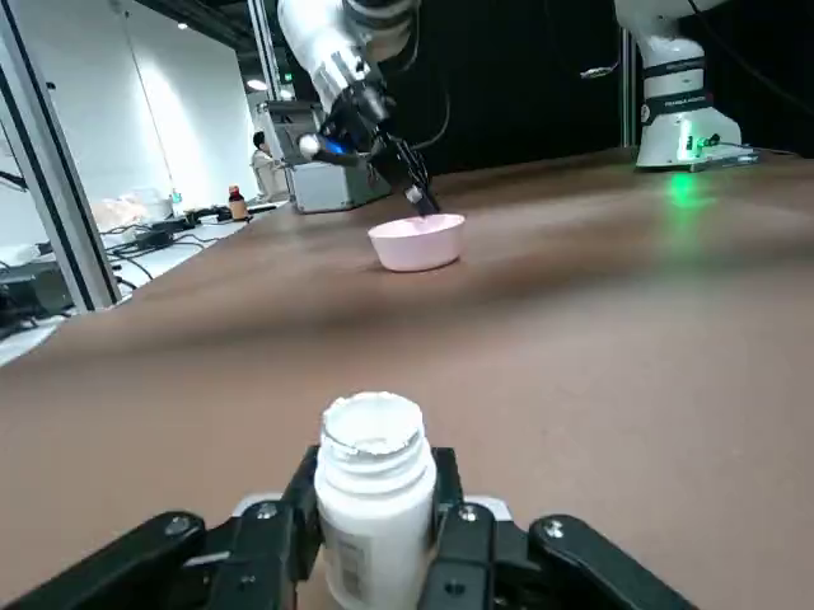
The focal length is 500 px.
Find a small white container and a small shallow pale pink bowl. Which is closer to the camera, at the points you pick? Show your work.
Small white container: pixel (374, 479), depth ≈ 12.0 cm
Small shallow pale pink bowl: pixel (411, 244), depth ≈ 56.7 cm
Comparison: 12.0 < 56.7
Closer: small white container
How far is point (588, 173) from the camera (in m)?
1.165
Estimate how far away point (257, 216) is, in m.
1.407
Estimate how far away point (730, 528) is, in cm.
18.3
